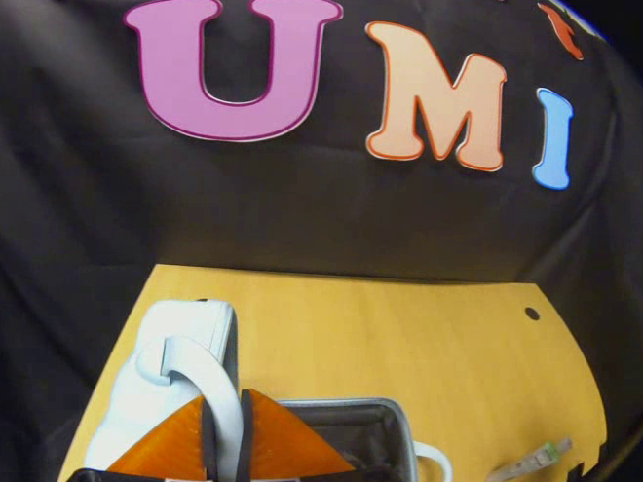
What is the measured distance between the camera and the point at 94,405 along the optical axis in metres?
0.305

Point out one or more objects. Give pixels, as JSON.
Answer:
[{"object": "skin care tube", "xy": [528, 463]}, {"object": "suitcase lid", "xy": [167, 369]}]

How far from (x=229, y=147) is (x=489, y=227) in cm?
62.2

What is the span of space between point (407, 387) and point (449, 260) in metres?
0.379

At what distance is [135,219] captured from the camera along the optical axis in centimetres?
59.0

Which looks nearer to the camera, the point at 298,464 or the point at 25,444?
the point at 298,464

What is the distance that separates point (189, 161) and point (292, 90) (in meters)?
0.238

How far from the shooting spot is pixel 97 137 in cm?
44.9

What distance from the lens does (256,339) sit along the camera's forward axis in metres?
0.552

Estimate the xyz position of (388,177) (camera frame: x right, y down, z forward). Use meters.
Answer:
(0.134, -0.137, 0.586)

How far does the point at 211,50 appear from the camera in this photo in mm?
388

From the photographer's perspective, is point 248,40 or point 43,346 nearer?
point 248,40

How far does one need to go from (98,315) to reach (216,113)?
0.697 meters

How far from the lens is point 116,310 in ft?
2.305

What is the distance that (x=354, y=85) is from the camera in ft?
1.520

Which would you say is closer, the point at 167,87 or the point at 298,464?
the point at 298,464

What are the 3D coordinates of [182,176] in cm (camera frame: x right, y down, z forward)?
(-25.5, -14.4, 53.7)

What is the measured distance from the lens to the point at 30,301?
0.527 metres
